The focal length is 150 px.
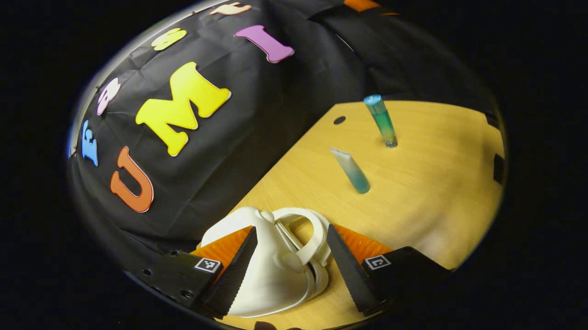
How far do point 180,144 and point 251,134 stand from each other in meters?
0.31

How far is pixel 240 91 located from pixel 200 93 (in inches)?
6.82

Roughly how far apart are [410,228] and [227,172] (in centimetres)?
63.1

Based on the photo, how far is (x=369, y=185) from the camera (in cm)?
25.7

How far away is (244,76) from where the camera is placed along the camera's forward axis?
18.85 inches

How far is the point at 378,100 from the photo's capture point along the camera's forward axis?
207mm

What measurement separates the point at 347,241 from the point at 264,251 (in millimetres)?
108

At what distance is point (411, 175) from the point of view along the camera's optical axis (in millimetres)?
212

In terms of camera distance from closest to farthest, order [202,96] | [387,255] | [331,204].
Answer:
[387,255]
[331,204]
[202,96]

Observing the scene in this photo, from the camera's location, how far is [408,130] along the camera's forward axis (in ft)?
0.92

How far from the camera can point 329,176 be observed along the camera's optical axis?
37.2cm

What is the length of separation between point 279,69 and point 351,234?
718 mm

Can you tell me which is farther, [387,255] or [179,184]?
[179,184]

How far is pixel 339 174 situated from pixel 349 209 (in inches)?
4.67

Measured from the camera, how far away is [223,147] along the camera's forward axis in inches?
21.34

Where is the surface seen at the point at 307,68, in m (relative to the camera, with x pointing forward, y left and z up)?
(0.547, -0.069, 0.541)

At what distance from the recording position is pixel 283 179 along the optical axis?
1.620ft

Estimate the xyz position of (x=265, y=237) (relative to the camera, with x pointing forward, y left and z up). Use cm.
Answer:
(17.7, 3.7, -10.8)

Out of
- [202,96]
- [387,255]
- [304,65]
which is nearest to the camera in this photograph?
[387,255]

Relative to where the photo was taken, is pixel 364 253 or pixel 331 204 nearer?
pixel 364 253

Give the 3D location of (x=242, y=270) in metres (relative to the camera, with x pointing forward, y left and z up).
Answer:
(0.082, 0.039, -0.090)

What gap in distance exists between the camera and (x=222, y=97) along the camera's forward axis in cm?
47.4

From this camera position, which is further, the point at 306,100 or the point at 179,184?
the point at 306,100
